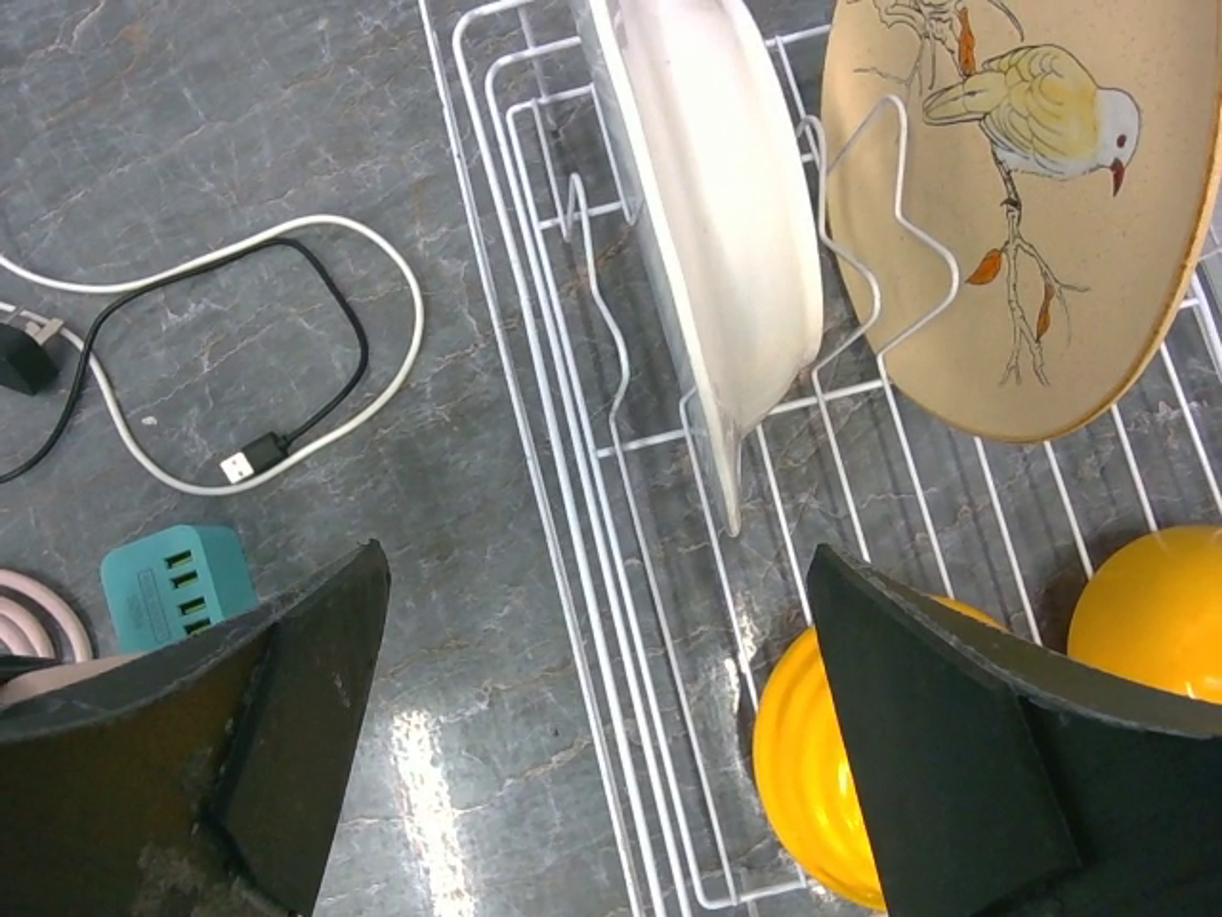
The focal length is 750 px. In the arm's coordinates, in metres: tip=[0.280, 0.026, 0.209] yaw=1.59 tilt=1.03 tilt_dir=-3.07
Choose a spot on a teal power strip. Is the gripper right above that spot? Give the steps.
Teal power strip: at (172, 583)
Spot straight below the gripper: (640, 573)
Gap right in the picture ≈ -0.204 m
Gap up in the picture ≈ -0.004 m
Picture right, in the arm's axes = (cos(yaw), sin(yaw)) = (cos(1.59), sin(1.59)) = (-0.019, 1.000)
Picture up, in the arm's axes = (-sin(yaw), cos(yaw)) = (-1.000, -0.019)
Move = gap right × picture right + gap up × picture up = -0.204 × (-0.019, 1.000) + (-0.004) × (-1.000, -0.019) = (0.008, -0.204) m
Target = tip + move = (0.280, 0.026) + (0.008, -0.204) = (0.288, -0.178) m
Distance to move = √(0.008² + (-0.204)²) = 0.204 m
Lined up (within 0.02 m)? 0.204 ≥ 0.02, so no
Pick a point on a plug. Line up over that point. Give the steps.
Plug: at (27, 367)
Spot straight below the gripper: (640, 573)
Gap right in the picture ≈ -0.290 m
Gap up in the picture ≈ 0.098 m
Picture right, in the arm's axes = (cos(yaw), sin(yaw)) = (cos(1.59), sin(1.59)) = (-0.019, 1.000)
Picture up, in the arm's axes = (-sin(yaw), cos(yaw)) = (-1.000, -0.019)
Move = gap right × picture right + gap up × picture up = -0.290 × (-0.019, 1.000) + 0.098 × (-1.000, -0.019) = (-0.092, -0.292) m
Target = tip + move = (0.280, 0.026) + (-0.092, -0.292) = (0.188, -0.266) m
Distance to move = √((-0.092)² + (-0.292)²) = 0.306 m
Lined up before moving (within 0.02 m)? 0.306 ≥ 0.02, so no
